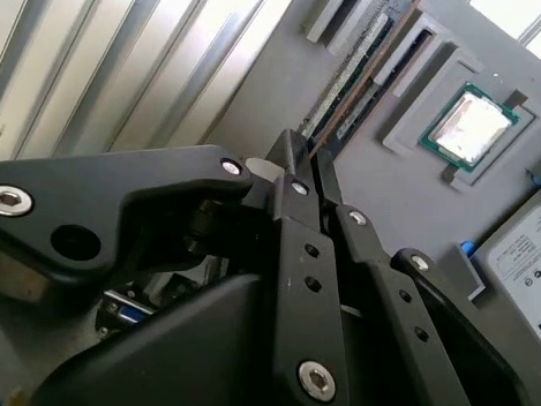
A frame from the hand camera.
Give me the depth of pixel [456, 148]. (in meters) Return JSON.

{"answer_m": 0.229}

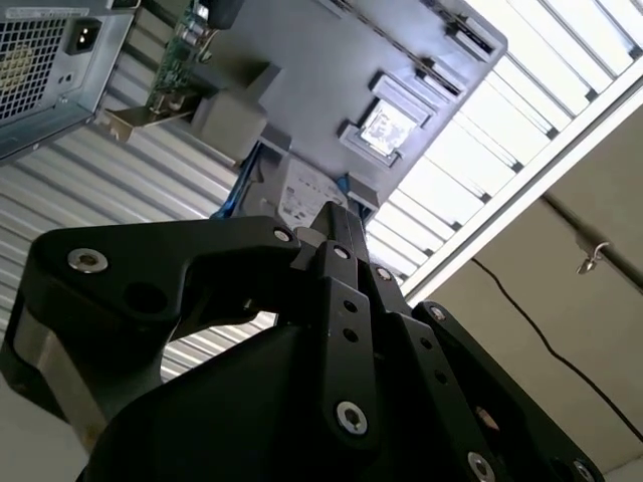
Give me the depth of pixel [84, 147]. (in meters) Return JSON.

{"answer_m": 0.364}

